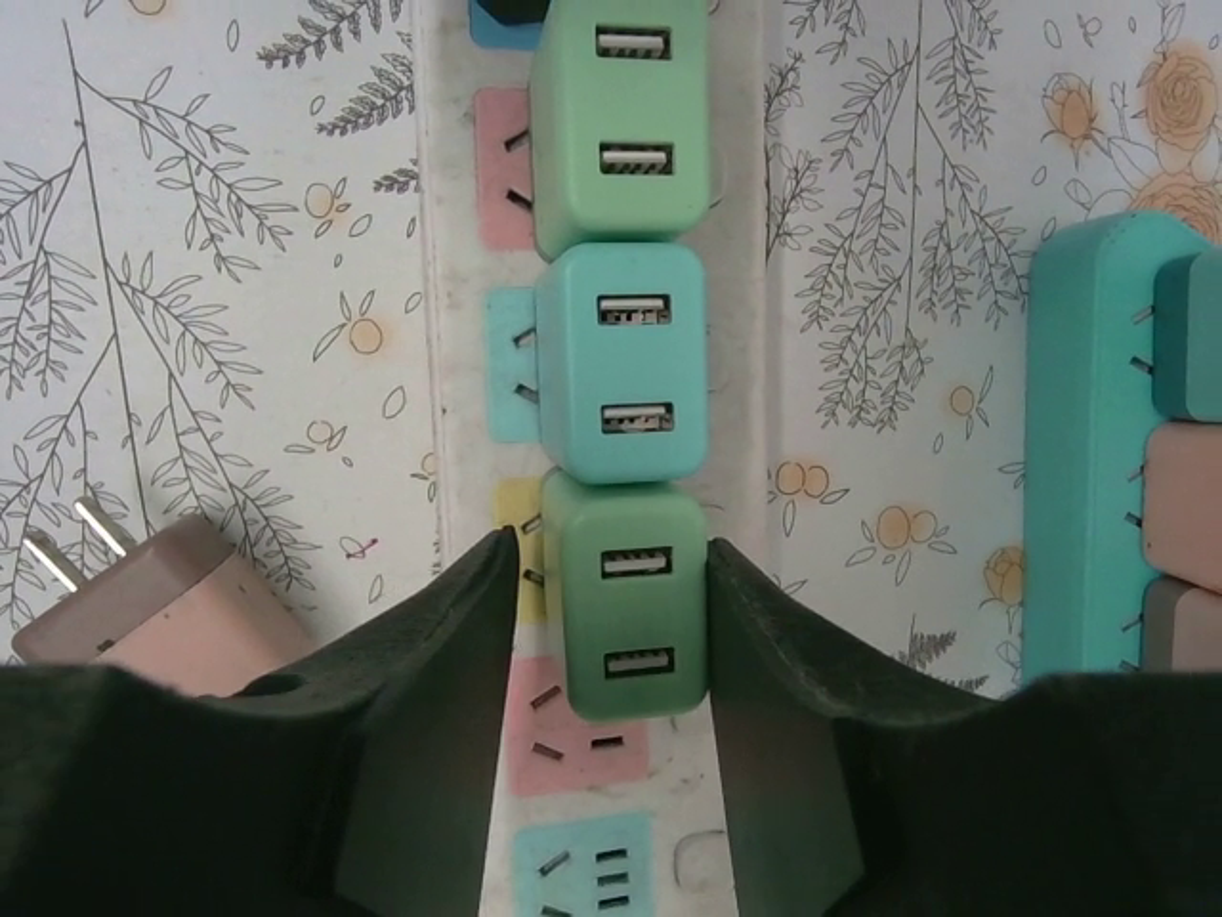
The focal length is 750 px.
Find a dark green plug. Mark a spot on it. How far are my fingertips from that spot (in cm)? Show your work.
Where the fingertips would meet: at (605, 552), depth ≈ 14.9 cm
Dark green plug: at (627, 612), depth ≈ 12.9 cm
Forward = object depth - fingertip depth = 12.9 - 14.9 = -2.0 cm
Right of the fingertips ≈ 0.4 cm
Down from the fingertips ≈ 0.8 cm
Distance = sqrt(forward^2 + right^2 + down^2) = sqrt((-2.0)^2 + 0.4^2 + 0.8^2) = 2.2 cm
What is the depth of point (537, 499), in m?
0.169
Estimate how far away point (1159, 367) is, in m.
0.193
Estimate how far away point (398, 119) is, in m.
0.183
